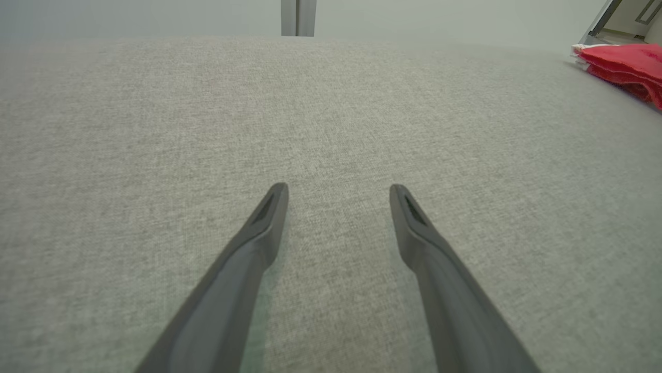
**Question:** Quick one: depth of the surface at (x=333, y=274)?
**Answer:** 9.4 cm.

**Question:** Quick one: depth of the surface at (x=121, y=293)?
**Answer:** 8.0 cm.

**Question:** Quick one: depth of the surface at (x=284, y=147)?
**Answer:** 13.5 cm.

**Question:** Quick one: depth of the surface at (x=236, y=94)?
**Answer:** 16.6 cm.

